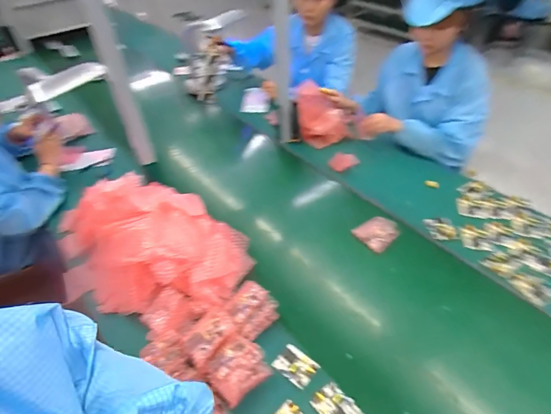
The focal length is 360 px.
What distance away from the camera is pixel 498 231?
3.418ft

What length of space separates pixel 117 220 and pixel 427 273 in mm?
812

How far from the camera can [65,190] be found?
1244 mm

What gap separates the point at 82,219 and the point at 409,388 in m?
1.033

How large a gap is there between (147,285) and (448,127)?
1.134 meters

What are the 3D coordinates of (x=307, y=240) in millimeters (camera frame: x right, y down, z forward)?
(156, 164, 1726)

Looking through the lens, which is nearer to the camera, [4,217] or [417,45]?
[4,217]

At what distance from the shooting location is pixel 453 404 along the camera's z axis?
0.863m

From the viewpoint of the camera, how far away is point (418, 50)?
131.7 cm

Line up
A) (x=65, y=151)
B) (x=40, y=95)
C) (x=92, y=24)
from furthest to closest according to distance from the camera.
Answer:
(x=92, y=24)
(x=65, y=151)
(x=40, y=95)

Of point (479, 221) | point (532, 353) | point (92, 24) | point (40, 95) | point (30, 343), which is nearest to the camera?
point (30, 343)

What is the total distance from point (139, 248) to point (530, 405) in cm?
96.0

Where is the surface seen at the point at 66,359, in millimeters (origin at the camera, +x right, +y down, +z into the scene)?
(-195, 142, 333)

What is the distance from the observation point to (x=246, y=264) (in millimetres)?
953

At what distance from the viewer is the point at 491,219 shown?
3.552 ft

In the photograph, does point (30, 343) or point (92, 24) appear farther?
point (92, 24)

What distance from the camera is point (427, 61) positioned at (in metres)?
1.313

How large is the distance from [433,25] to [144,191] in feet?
3.490

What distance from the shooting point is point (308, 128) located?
1.410 m

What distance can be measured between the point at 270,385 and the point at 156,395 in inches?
20.07

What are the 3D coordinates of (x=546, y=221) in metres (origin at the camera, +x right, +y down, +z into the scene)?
(0.800, 0.043, 1.056)

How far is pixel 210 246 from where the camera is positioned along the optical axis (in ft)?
3.027

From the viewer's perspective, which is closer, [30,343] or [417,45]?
[30,343]
